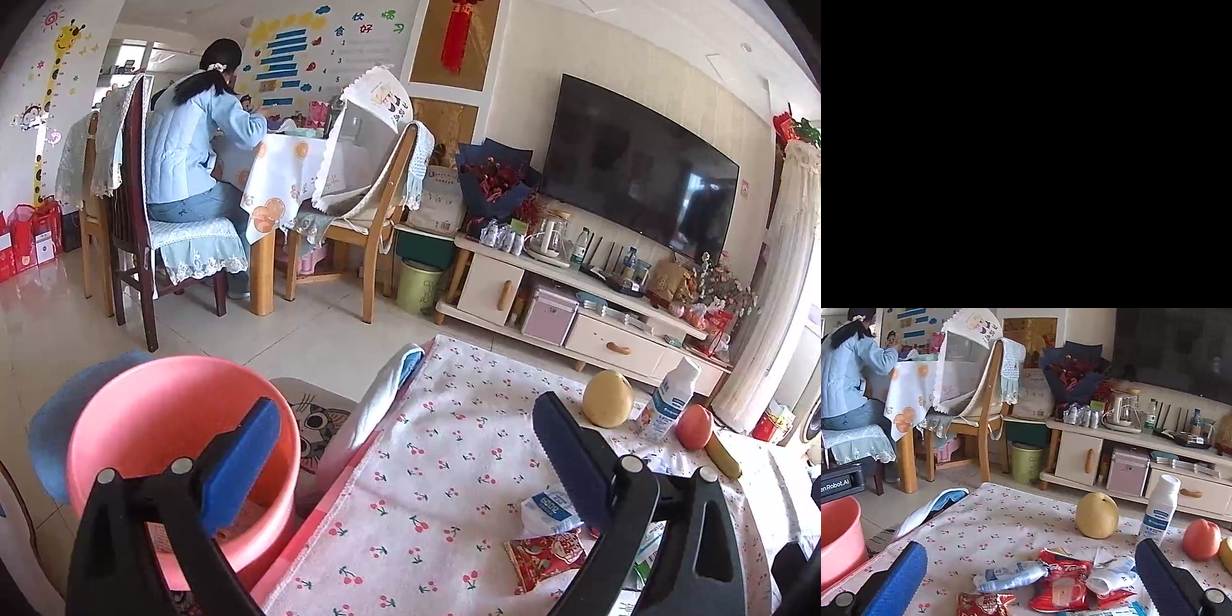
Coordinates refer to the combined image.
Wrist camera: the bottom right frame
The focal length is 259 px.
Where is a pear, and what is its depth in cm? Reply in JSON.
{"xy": [1096, 515], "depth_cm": 42.4}
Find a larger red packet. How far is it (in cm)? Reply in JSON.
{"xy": [1065, 581], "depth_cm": 30.4}
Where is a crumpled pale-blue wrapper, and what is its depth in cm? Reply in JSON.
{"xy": [1011, 575], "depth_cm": 29.6}
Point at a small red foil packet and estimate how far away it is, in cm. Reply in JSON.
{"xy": [981, 609], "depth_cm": 25.6}
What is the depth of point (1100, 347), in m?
1.477
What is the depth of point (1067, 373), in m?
1.430
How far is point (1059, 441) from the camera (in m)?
1.527
